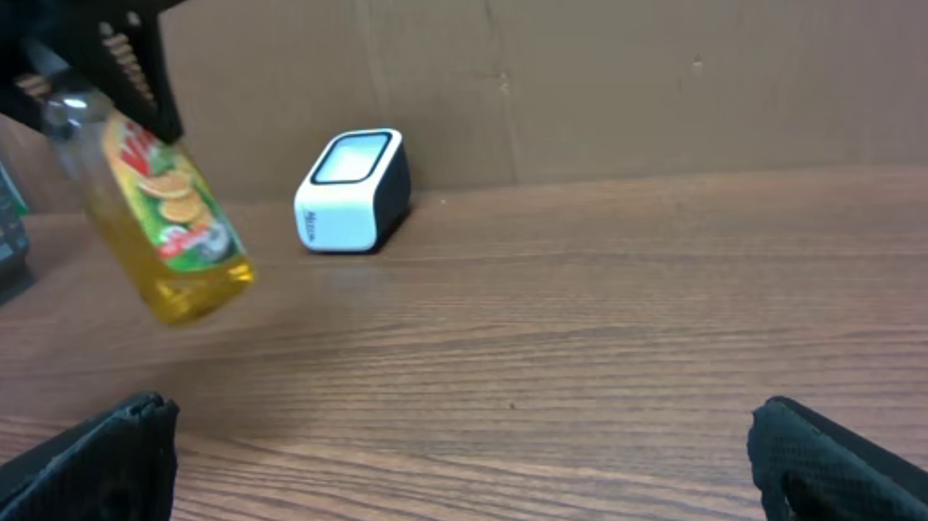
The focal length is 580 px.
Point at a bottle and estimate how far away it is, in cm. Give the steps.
Location: (157, 216)
Opposite edges: (80, 91), (215, 307)
Size in the image = sqrt((215 - 80)**2 + (307 - 91)**2) = 255 px
Physical size ~ 12.4 cm
Depth = focal length * physical size / size in the image = 580 * 12.4 / 255 = 28.2 cm
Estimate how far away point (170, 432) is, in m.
0.095
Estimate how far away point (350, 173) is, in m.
0.569
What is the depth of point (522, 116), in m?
0.617
